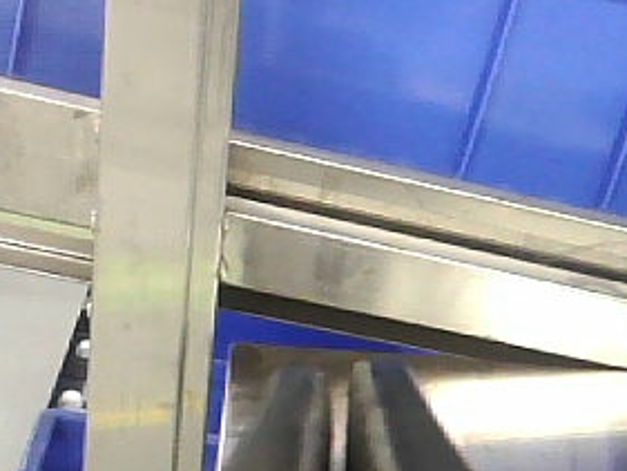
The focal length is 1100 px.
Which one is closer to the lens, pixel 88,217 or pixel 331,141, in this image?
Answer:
pixel 88,217
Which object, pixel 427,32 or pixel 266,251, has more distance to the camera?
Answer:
pixel 427,32
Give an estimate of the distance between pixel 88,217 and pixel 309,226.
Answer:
about 4.9 inches
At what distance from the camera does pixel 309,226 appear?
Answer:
about 23.0 inches
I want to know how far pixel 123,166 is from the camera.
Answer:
about 21.6 inches
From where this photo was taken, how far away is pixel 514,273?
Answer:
about 23.7 inches
